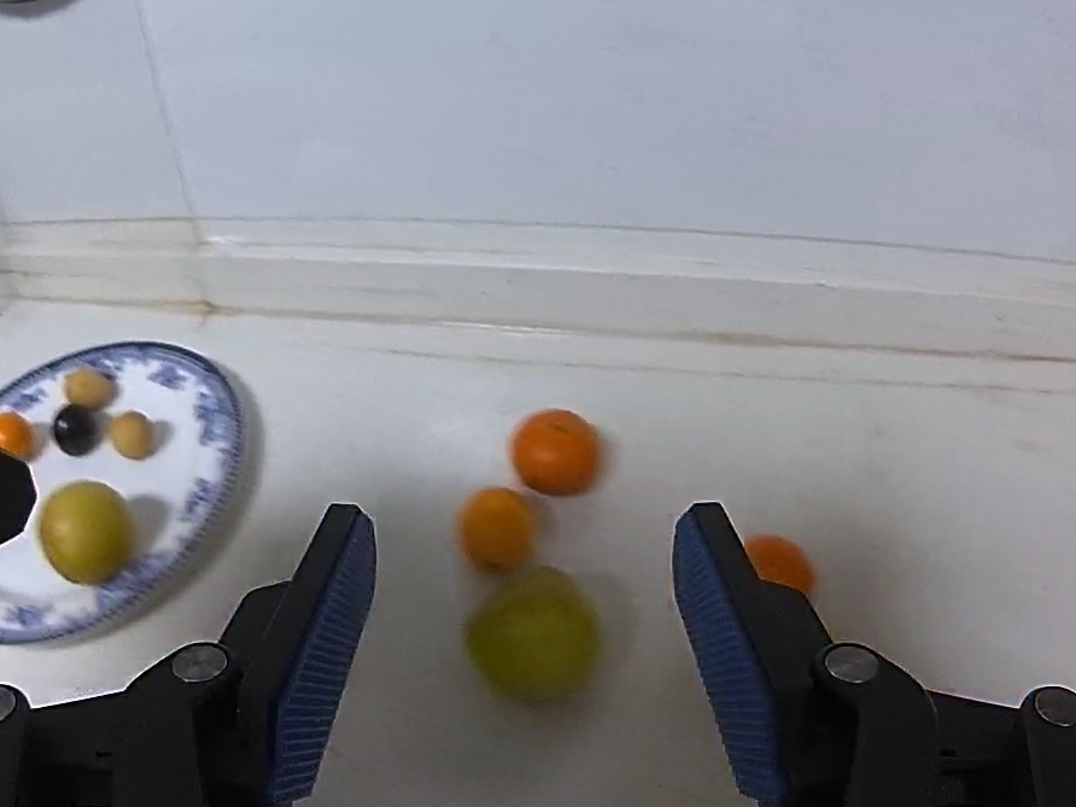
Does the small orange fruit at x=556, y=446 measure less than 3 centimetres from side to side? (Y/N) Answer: N
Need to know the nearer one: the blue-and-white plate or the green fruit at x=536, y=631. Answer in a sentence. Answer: Between the blue-and-white plate and the green fruit at x=536, y=631, the one more in the foreground is the green fruit.
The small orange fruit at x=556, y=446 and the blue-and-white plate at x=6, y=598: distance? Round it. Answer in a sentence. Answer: Measured point to point, the small orange fruit at x=556, y=446 and the blue-and-white plate at x=6, y=598 are 28 centimetres apart.
